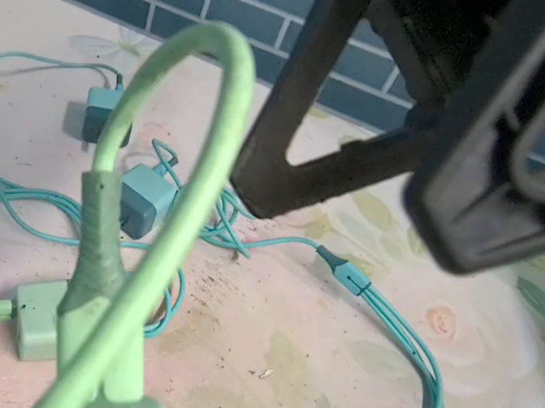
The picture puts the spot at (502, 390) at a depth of 18 inches.
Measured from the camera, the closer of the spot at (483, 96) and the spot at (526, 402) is the spot at (483, 96).
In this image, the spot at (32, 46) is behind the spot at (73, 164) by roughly 3 inches.
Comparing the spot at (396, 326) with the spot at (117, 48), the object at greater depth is the spot at (117, 48).
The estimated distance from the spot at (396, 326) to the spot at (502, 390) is 3 inches.
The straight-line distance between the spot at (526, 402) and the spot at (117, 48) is 18 inches.
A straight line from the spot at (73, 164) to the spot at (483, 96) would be 15 inches long.
